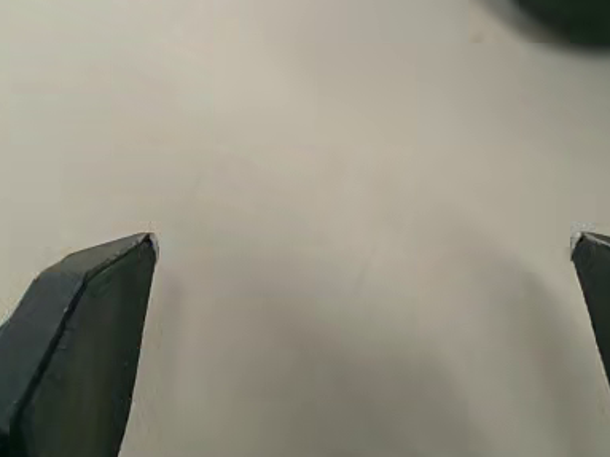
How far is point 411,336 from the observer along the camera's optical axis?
117mm

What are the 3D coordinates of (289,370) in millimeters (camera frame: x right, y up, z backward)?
(-3, -26, -115)

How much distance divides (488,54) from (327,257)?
0.244ft

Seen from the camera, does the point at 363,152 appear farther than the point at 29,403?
Yes

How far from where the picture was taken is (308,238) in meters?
0.132

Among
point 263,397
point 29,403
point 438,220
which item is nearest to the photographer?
point 29,403

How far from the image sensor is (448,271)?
0.407 feet

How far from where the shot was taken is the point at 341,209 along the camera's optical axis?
5.36 inches

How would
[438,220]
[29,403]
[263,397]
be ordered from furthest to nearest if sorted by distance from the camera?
1. [438,220]
2. [263,397]
3. [29,403]

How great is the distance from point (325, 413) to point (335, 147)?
63mm

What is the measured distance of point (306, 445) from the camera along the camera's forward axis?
0.349 ft

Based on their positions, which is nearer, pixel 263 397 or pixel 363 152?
pixel 263 397

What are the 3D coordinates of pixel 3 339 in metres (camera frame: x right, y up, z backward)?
(-0.032, -0.012, -0.066)

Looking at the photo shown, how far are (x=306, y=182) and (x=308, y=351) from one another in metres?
0.041

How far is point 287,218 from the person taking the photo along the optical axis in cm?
13.6

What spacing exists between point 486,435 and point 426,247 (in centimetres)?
3.9

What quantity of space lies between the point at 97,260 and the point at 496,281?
2.95 inches

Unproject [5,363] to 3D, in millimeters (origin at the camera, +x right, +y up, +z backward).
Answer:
(-30, -14, -64)

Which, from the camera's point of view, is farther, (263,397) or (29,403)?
(263,397)

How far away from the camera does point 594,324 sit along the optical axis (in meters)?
0.097

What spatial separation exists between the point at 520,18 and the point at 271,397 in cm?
12.3

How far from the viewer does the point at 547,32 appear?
0.165 metres

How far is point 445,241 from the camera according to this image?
5.06 inches
